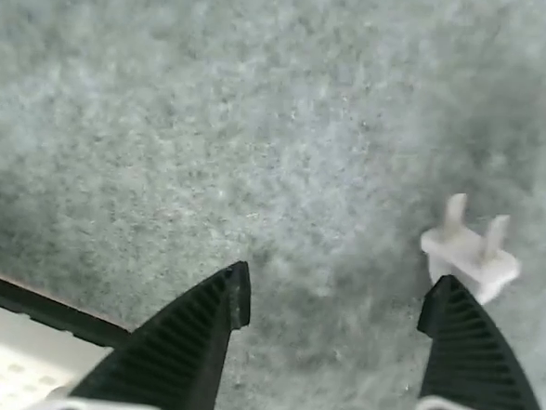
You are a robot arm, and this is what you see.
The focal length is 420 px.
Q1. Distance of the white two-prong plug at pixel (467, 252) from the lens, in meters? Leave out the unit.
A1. 0.122

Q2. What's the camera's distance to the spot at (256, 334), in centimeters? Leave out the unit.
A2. 14.8

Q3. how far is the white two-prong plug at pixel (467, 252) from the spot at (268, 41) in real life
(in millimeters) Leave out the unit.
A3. 81

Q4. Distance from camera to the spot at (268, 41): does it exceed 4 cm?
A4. yep

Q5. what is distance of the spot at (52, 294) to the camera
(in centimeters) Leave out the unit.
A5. 14.6

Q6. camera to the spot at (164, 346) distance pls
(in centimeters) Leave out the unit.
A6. 9.2

